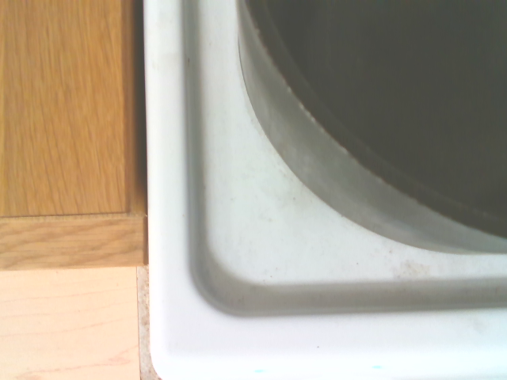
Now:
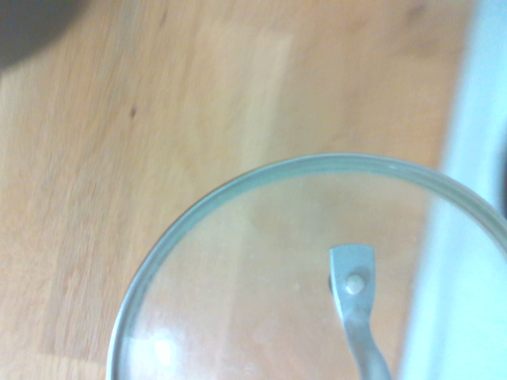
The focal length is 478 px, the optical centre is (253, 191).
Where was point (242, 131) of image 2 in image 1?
out of view
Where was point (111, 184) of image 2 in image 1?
out of view
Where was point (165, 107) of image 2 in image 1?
out of view
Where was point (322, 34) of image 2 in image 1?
out of view
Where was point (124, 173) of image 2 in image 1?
out of view
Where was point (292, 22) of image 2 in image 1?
out of view
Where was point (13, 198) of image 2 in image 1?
out of view
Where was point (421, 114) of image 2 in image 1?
out of view
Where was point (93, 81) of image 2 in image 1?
out of view
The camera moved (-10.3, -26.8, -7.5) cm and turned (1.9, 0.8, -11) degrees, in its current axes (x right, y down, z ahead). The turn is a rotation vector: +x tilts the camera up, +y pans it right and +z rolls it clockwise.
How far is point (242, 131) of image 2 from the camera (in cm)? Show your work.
In image 1: out of view, so can't triangulate
Depth by eye ≈ 29.6 cm
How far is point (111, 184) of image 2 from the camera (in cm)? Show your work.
In image 1: out of view, so can't triangulate
Depth by eye ≈ 29.6 cm
